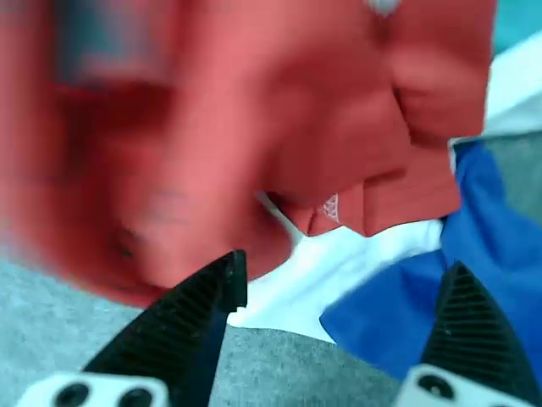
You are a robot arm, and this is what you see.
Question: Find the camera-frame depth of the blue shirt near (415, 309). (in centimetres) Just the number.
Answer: 23.3

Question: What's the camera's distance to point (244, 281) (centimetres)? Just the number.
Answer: 12.5

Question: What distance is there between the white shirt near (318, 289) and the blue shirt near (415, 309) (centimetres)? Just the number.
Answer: 6.1

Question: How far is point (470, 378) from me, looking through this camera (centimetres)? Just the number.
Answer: 7.6

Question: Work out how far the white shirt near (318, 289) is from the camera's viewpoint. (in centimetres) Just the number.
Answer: 22.6

